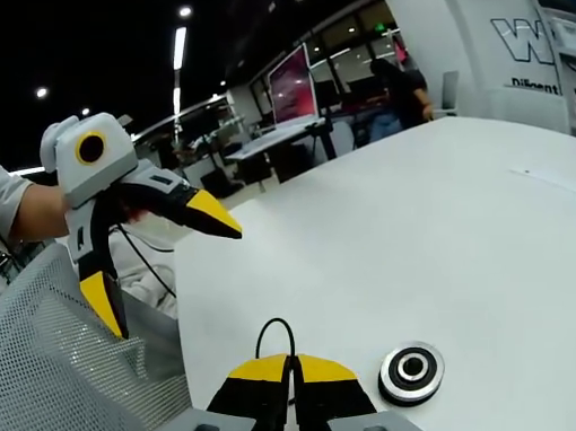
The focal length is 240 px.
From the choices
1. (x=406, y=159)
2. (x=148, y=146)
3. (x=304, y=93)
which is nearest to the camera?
(x=406, y=159)

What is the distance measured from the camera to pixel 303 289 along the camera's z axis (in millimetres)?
240

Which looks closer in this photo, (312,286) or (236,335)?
(236,335)

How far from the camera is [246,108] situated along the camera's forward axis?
15.921ft

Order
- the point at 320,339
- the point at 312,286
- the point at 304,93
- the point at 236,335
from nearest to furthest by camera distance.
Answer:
the point at 320,339, the point at 236,335, the point at 312,286, the point at 304,93

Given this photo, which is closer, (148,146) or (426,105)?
(426,105)

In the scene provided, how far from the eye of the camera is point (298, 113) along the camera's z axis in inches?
27.33

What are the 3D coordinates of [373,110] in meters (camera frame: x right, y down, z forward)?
(0.731, -0.934, 1.851)

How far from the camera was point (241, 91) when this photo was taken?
4.743 metres

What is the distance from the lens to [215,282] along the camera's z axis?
0.307 metres

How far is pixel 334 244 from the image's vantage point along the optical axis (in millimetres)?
294

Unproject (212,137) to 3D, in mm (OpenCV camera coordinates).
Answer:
(-1085, -1154, 3235)

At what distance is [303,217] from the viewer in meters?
0.393

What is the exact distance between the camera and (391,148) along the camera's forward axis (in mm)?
605

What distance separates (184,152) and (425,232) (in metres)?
3.857

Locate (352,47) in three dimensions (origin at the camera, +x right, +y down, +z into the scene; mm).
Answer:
(1007, -2714, 3043)

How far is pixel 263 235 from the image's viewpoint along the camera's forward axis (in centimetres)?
38.2

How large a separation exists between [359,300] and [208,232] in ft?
0.469

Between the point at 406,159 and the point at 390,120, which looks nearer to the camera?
the point at 406,159

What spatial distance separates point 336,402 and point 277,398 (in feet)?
0.063

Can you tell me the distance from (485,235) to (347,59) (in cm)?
409.5

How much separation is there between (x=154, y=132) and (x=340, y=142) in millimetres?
4136

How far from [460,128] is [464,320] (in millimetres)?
786
